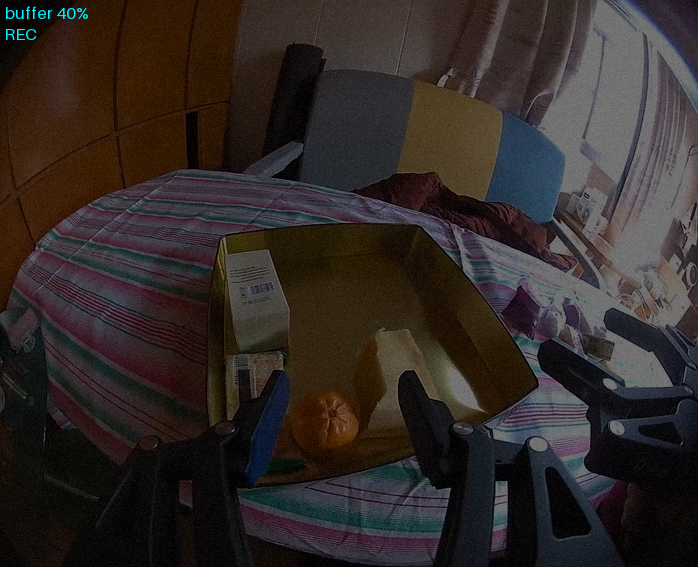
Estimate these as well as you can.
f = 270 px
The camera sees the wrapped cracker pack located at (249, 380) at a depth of 20.2 centimetres.
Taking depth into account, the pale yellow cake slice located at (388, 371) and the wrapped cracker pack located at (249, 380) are 11.1 centimetres apart.
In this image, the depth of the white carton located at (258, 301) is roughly 22.6 centimetres.
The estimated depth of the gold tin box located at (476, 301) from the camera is 28.2 centimetres.
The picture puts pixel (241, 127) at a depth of 111.3 centimetres.
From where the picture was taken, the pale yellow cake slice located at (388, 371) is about 18.8 centimetres away.
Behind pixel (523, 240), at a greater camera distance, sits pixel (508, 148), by 22.5 centimetres.
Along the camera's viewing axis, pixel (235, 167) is 126.2 centimetres out.
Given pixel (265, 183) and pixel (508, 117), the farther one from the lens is pixel (508, 117).
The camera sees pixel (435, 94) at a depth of 74.8 centimetres.
